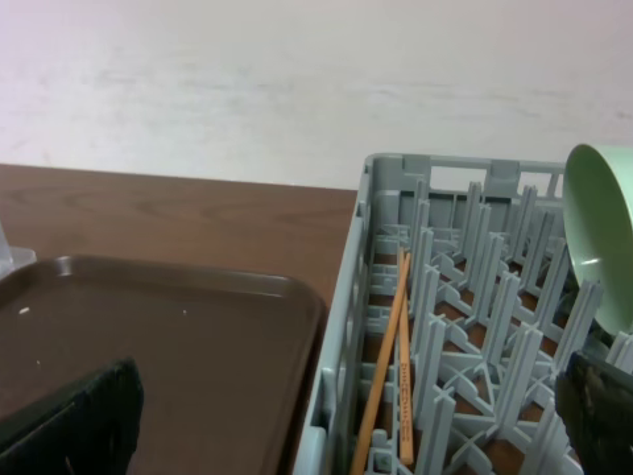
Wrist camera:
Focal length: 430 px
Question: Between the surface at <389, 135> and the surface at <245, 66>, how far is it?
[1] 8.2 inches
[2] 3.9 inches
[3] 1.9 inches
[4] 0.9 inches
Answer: 1

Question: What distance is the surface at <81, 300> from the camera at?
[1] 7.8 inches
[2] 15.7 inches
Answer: 2

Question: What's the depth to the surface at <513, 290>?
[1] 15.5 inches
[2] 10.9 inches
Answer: 2

